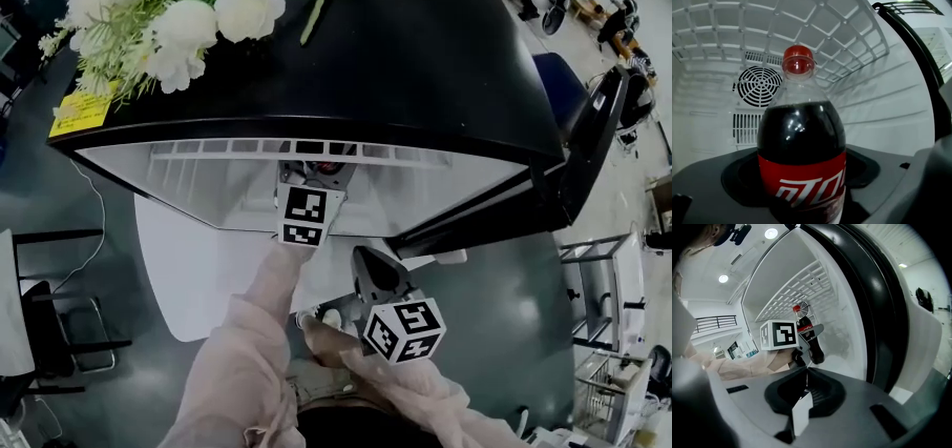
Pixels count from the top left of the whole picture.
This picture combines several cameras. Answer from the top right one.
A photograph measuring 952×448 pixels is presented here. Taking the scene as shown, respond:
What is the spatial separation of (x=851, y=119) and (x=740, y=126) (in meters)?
0.214

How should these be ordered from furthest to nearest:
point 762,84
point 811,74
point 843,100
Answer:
point 843,100, point 762,84, point 811,74

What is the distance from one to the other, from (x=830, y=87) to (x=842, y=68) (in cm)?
7.4

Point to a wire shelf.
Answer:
(767, 11)

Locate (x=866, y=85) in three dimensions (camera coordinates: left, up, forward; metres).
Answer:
(-0.112, 0.053, 0.149)

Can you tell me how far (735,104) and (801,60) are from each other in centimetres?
12.3

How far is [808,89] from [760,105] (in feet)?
0.284

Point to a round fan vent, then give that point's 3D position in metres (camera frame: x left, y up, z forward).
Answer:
(757,85), at (0.090, 0.044, 0.117)

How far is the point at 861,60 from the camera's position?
0.135m

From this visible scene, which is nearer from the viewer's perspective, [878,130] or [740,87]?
[740,87]

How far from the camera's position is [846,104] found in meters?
0.189

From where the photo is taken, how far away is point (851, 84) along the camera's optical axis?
0.576ft

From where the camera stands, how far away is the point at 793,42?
0.087 m

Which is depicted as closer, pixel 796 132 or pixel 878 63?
pixel 796 132

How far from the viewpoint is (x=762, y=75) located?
12.2cm

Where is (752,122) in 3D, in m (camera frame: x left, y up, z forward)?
(0.096, -0.019, 0.115)

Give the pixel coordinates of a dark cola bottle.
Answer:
(801,160)

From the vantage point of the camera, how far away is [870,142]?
14.3cm

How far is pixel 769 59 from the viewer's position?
113mm

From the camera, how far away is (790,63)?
92 millimetres
